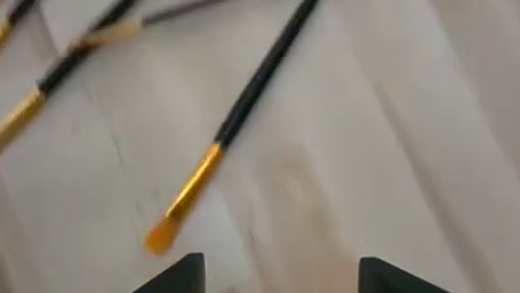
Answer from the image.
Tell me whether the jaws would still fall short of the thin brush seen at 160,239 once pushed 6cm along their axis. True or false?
True.
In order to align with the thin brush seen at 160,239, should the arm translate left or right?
Left.
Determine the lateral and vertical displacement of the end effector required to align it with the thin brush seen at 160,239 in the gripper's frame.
Left: 4.7cm, down: 2.8cm.
